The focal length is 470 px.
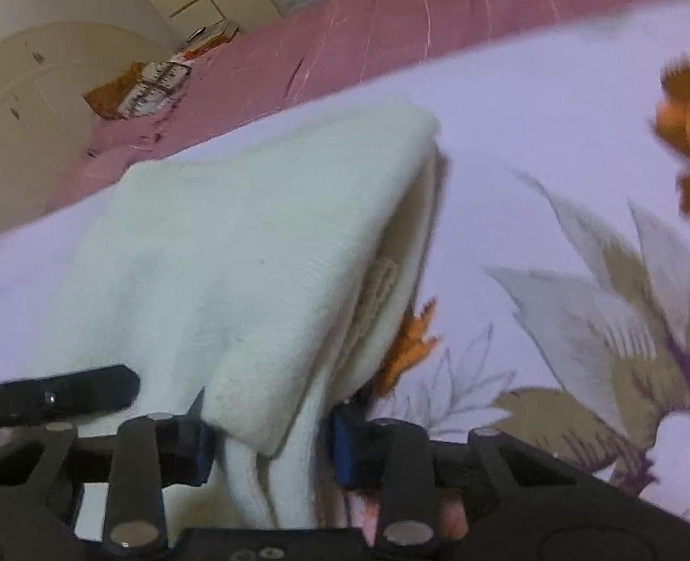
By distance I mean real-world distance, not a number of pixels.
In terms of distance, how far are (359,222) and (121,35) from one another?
7.728 feet

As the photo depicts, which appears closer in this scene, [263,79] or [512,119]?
[512,119]

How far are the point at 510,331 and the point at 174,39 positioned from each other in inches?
107.55

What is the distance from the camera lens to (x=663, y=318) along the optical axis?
0.138m

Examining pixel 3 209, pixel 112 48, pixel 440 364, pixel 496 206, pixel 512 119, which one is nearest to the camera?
pixel 440 364

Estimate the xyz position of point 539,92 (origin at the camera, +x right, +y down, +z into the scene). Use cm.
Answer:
(11.4, -10.6, 23.5)

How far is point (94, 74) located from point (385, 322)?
211.8cm

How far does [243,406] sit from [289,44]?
65.21 inches

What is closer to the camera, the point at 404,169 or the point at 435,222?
the point at 404,169

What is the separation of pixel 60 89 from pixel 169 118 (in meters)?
0.524

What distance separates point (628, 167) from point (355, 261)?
139 mm

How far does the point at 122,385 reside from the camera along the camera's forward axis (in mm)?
167

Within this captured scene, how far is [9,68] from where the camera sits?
51.87 inches

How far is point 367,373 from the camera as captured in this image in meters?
0.155

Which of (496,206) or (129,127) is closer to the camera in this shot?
(496,206)

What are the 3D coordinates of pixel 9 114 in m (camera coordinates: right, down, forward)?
(-1.212, -0.637, 1.316)

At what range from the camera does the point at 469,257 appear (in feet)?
0.629

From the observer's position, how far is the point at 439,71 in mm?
293

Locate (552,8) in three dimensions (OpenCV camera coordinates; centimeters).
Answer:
(46.7, -57.7, 80.9)

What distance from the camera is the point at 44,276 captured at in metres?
0.386

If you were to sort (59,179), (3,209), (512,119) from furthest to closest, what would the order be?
1. (59,179)
2. (3,209)
3. (512,119)

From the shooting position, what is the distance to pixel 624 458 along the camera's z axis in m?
0.120

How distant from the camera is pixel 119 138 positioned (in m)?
1.586
